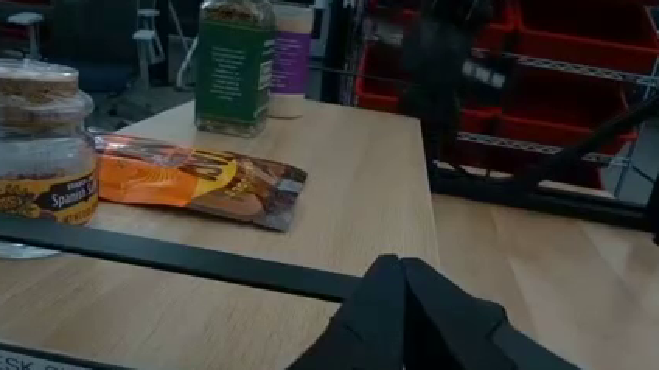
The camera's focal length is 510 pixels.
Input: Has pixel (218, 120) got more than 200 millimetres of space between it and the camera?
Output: yes
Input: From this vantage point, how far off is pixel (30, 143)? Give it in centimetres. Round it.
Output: 17 centimetres
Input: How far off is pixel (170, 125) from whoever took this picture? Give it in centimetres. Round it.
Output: 37 centimetres
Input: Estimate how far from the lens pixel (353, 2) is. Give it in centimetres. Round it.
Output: 207 centimetres
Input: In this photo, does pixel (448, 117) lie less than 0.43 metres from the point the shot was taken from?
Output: no
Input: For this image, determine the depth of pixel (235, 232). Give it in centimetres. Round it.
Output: 23 centimetres
